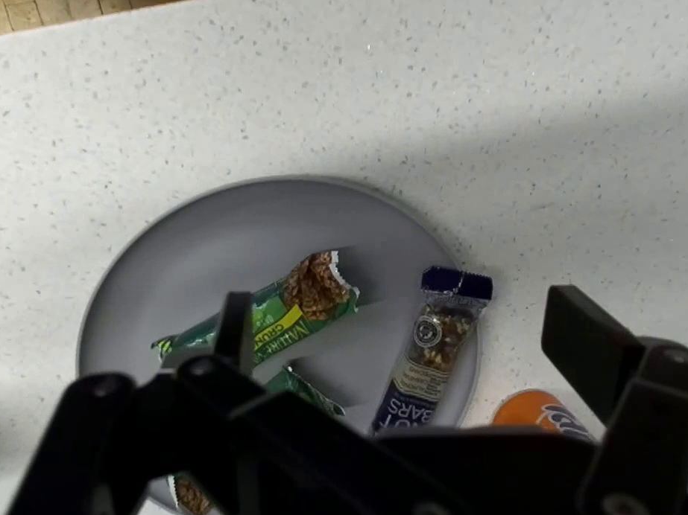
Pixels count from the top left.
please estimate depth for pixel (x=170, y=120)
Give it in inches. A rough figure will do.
12in.

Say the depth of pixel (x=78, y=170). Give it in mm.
305mm.

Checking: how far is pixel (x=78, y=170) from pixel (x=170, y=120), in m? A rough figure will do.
0.06m.

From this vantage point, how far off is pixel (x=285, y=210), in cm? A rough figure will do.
33cm.

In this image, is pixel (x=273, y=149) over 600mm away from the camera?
No.

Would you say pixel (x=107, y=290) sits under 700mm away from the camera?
Yes.

